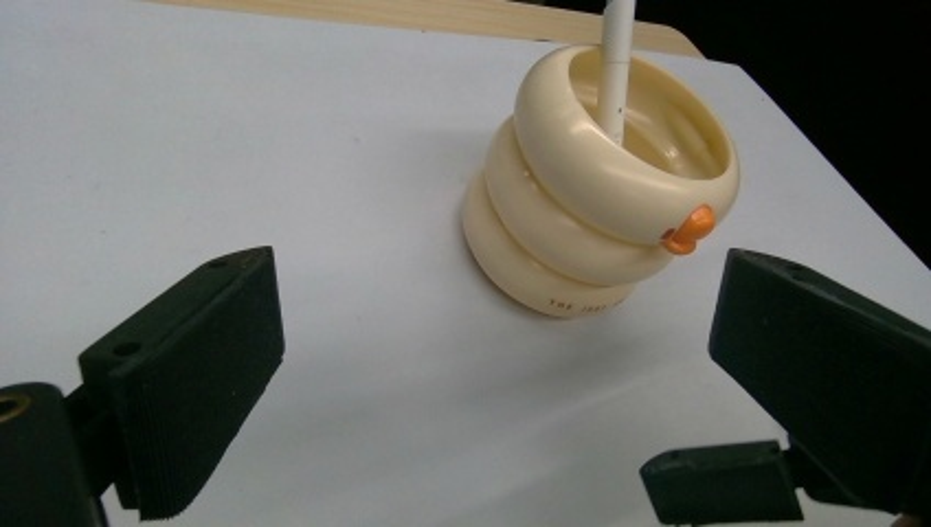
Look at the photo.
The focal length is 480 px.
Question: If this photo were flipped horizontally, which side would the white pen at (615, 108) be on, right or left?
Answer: Left

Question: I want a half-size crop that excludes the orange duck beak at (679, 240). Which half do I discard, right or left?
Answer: Right

